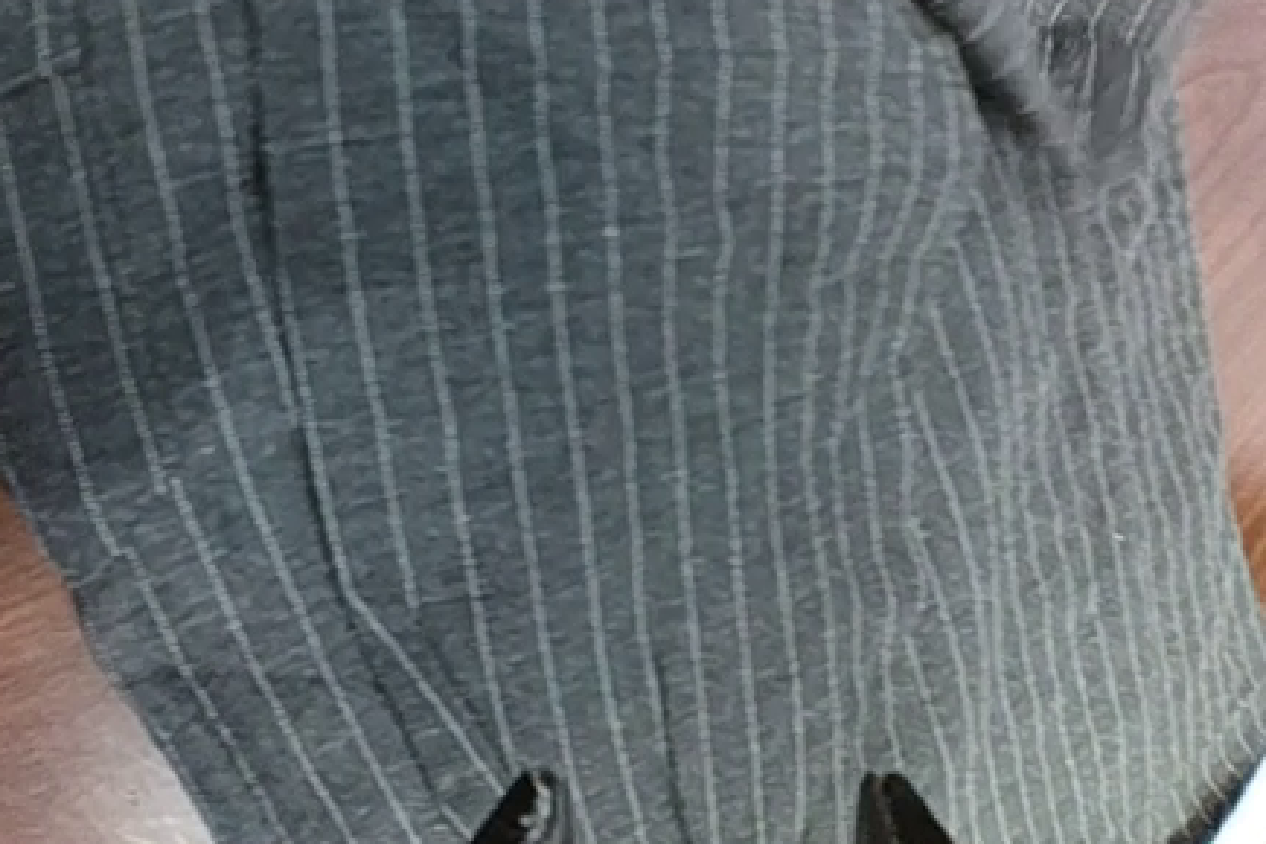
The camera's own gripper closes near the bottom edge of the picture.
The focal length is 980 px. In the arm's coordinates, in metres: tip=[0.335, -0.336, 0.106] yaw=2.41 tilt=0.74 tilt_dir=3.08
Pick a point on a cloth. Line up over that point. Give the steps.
Cloth: pixel (519, 71)
Going straight down, the gripper lands at: (428, 614)
Offset right in the picture ≈ 0.011 m
Offset up in the picture ≈ 0.094 m
Picture right, in the arm's axes = (cos(yaw), sin(yaw)) = (cos(2.41), sin(2.41)) = (-0.744, 0.668)
Picture up, in the arm's axes = (-sin(yaw), cos(yaw)) = (-0.668, -0.744)
Move = offset right · picture right + offset up · picture up = 0.011 · (-0.744, 0.668) + 0.094 · (-0.668, -0.744) = (-0.071, -0.063) m
New position = tip + move = (0.335, -0.336) + (-0.071, -0.063) = (0.264, -0.399) m
Distance to move = √((-0.071)² + (-0.063)²) = 0.095 m
Lined up already (within 0.02 m)? 0.095 ≥ 0.02, so no
